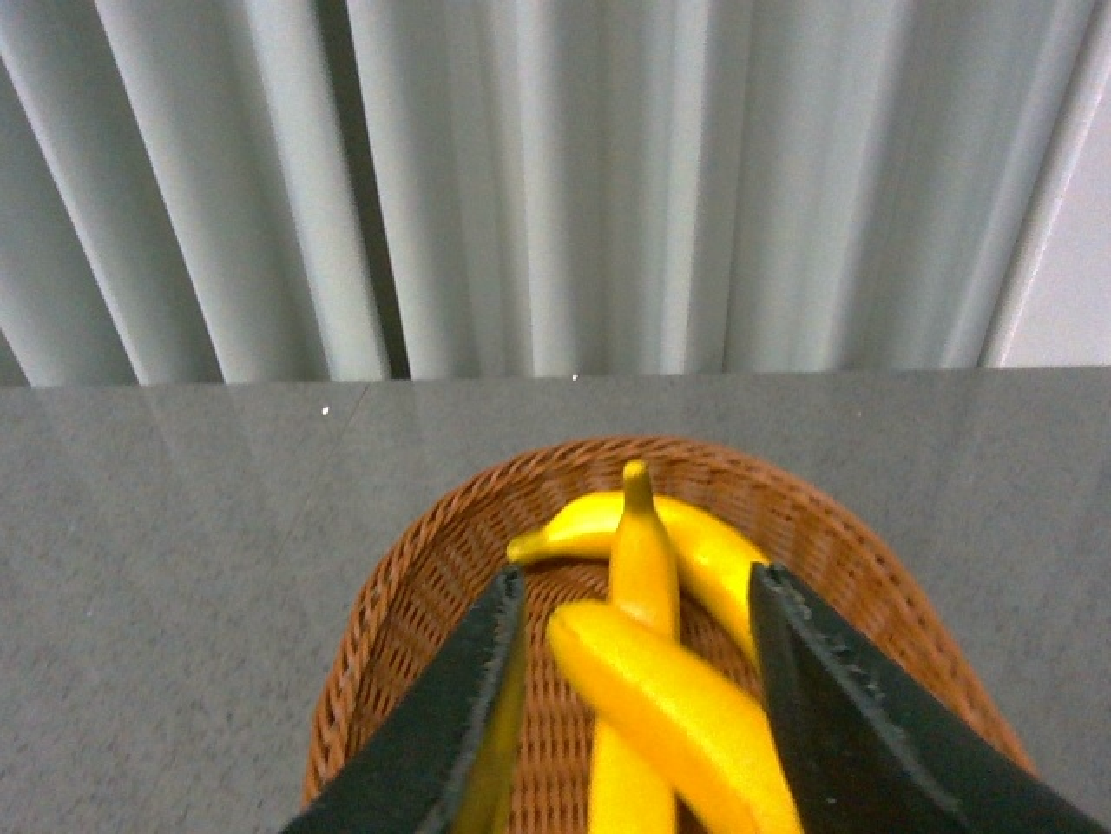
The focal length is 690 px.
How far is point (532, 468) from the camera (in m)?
0.396
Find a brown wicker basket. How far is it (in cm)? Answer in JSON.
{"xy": [414, 598], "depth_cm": 33.8}
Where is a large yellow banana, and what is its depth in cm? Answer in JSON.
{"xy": [700, 728], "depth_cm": 24.0}
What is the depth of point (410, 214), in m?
0.549
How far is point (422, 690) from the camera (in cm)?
7.2
